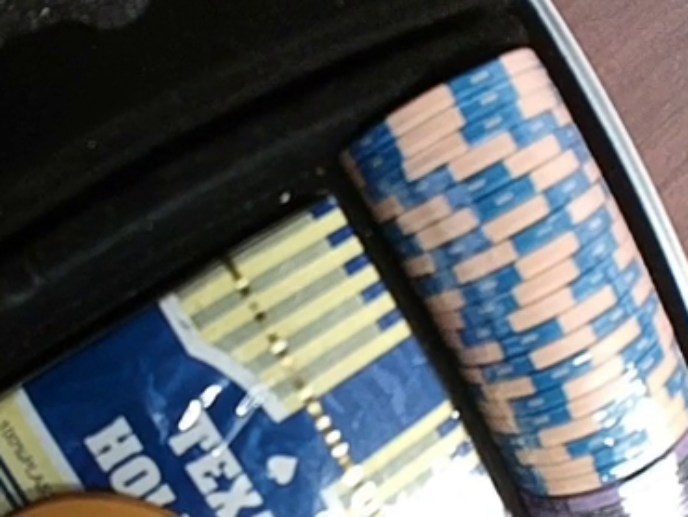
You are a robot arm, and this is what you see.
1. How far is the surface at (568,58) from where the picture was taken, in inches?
4.4 inches.
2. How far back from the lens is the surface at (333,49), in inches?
3.5 inches.
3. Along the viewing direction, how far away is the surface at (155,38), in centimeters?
7.6 centimeters.
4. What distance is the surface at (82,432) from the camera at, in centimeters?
8.2 centimeters.
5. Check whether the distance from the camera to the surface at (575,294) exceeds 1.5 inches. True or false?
True.
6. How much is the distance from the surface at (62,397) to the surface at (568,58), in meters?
0.105 meters.
